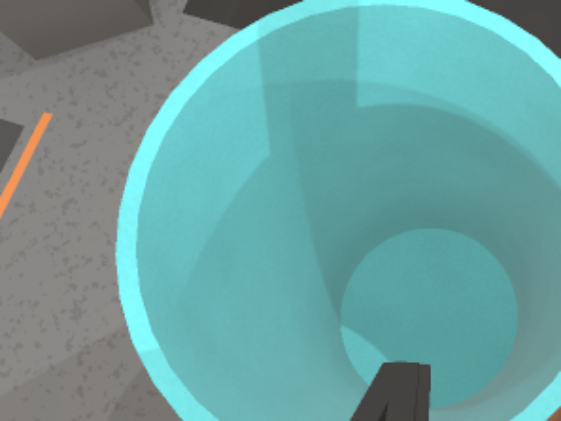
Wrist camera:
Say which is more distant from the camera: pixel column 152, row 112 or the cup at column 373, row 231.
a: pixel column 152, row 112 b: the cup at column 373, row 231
a
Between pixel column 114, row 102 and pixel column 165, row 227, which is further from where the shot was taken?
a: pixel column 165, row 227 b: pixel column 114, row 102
b
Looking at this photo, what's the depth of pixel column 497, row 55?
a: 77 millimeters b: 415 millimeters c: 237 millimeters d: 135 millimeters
d
